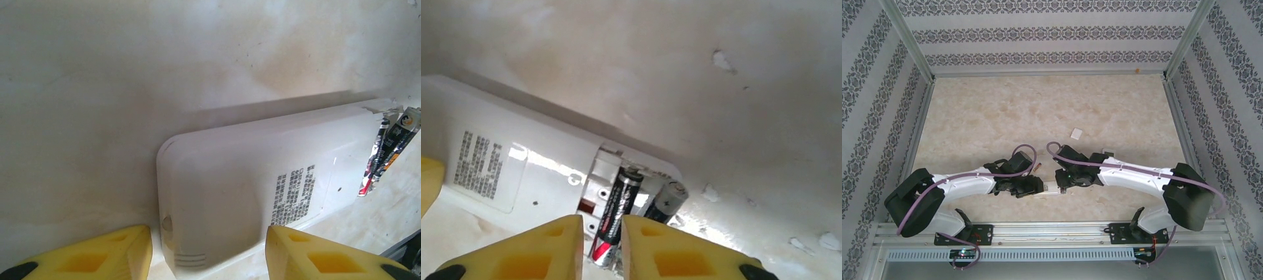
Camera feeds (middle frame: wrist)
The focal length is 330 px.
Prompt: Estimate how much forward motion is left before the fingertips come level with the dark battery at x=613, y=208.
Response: 29mm.

